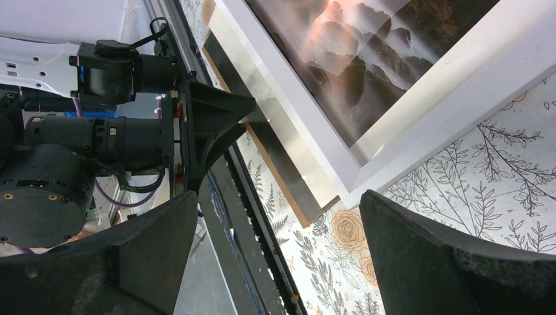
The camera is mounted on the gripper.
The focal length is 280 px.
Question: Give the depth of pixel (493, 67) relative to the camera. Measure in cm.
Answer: 16.8 centimeters

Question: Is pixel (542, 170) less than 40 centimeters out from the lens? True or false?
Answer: True

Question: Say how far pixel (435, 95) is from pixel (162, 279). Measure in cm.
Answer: 20.2 centimeters

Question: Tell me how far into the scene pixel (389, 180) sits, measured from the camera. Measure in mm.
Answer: 204 millimeters

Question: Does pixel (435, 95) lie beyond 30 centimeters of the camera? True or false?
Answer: False

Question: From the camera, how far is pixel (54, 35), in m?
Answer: 0.653 meters

